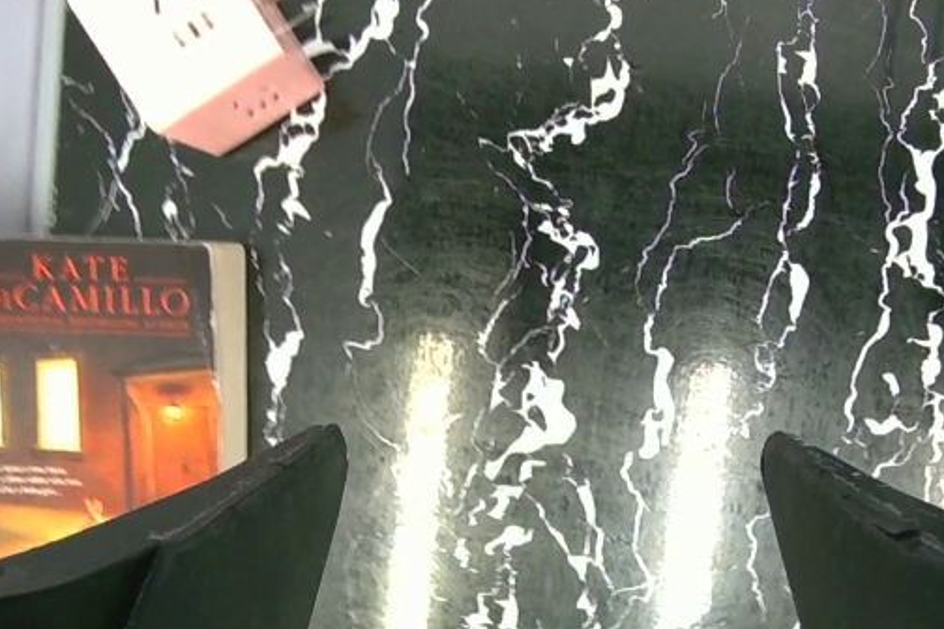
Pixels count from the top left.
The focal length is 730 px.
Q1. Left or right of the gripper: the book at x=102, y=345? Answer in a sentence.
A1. With respect to the fingers, the book at x=102, y=345 is located on the left.

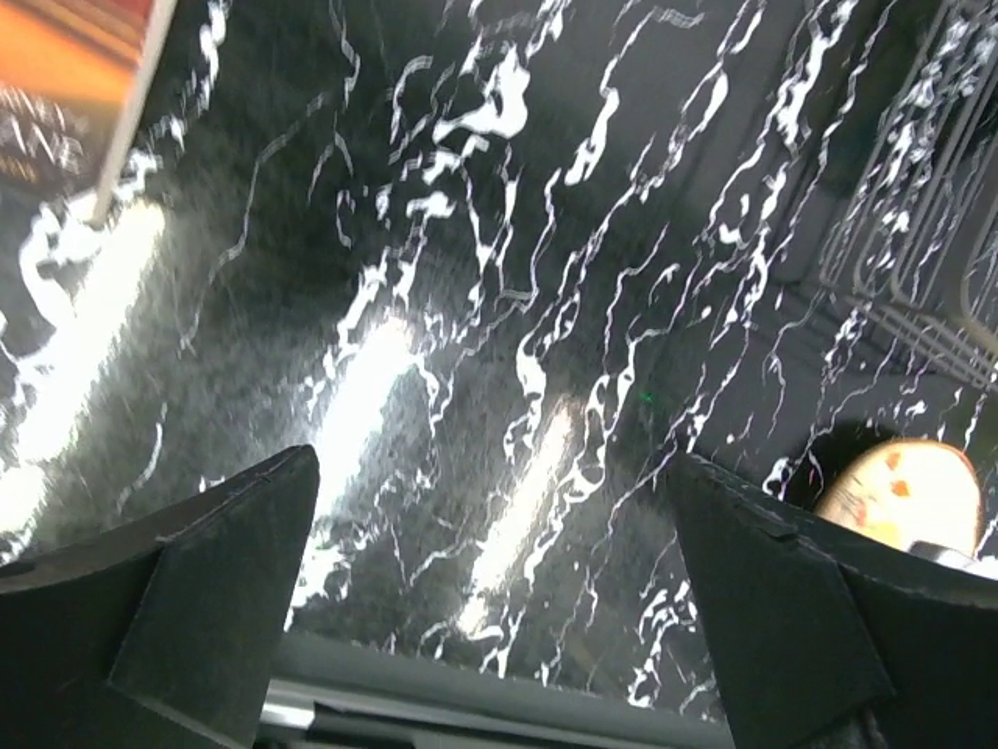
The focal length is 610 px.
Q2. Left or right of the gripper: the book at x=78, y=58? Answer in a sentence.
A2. With respect to the fingers, the book at x=78, y=58 is located on the left.

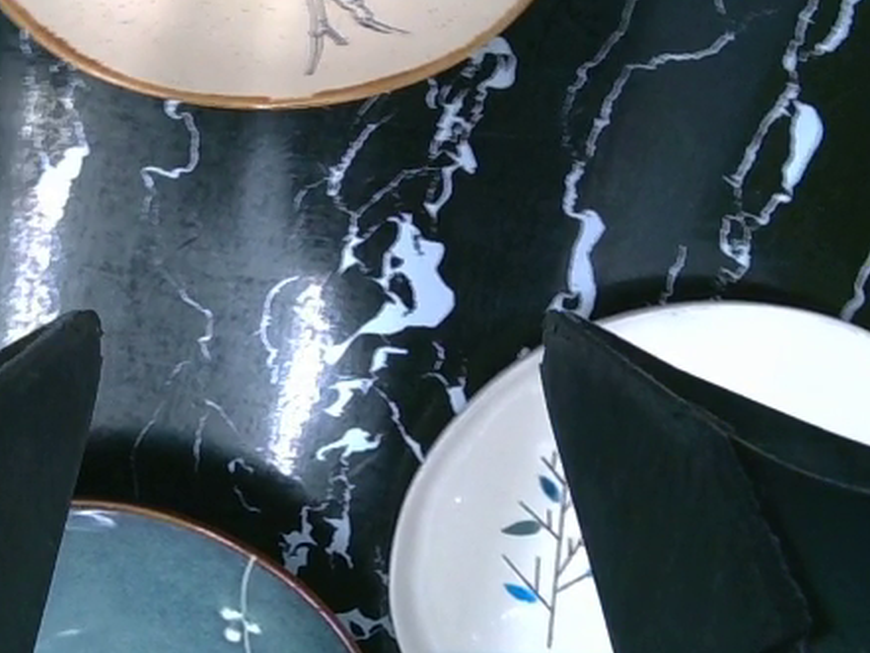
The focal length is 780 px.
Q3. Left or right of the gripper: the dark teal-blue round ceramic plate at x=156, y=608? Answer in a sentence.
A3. With respect to the fingers, the dark teal-blue round ceramic plate at x=156, y=608 is located on the left.

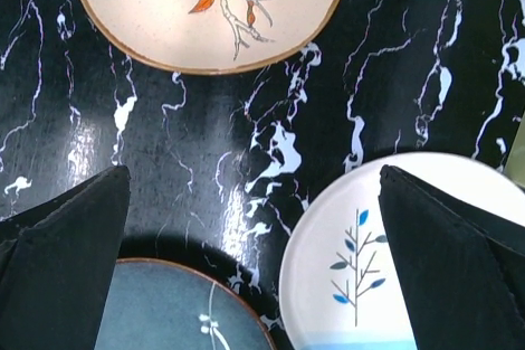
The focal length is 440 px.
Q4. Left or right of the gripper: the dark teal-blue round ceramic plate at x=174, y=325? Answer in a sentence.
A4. With respect to the fingers, the dark teal-blue round ceramic plate at x=174, y=325 is located on the left.

